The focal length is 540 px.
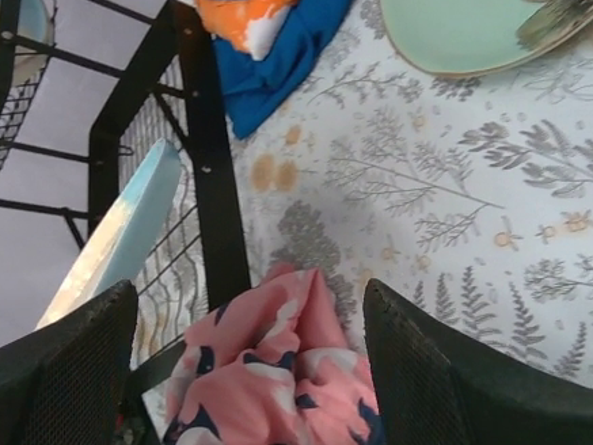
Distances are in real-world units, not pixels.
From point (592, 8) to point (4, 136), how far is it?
628 mm

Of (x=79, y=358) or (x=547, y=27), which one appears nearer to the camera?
(x=79, y=358)

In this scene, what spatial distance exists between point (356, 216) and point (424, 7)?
15.7cm

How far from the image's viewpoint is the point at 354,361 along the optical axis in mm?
365

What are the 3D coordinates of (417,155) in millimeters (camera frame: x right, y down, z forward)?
(84, -47, 380)

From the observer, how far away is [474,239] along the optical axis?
336 millimetres

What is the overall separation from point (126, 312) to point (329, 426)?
258mm

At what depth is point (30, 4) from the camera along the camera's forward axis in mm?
480

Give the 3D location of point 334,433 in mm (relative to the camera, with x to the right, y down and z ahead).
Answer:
(24, 138, 351)

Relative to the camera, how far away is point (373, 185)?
40.8 cm

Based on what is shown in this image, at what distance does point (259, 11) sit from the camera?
46.8 centimetres

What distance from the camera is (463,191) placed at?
0.348 metres

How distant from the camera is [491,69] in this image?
32.0 cm

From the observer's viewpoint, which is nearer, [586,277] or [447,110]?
[586,277]

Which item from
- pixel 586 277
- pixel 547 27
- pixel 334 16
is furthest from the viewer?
pixel 334 16

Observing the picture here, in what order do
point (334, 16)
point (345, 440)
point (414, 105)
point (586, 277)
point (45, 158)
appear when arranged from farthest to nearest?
point (45, 158), point (334, 16), point (414, 105), point (345, 440), point (586, 277)

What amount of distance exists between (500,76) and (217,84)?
327 millimetres

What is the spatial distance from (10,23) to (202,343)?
324 mm

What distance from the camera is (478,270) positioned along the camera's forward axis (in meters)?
0.331

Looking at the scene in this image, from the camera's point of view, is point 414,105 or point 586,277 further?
point 414,105

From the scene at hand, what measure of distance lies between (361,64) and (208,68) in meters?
0.212

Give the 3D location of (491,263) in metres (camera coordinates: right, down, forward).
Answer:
(0.115, 0.024, 0.324)

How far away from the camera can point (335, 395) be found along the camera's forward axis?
0.346m
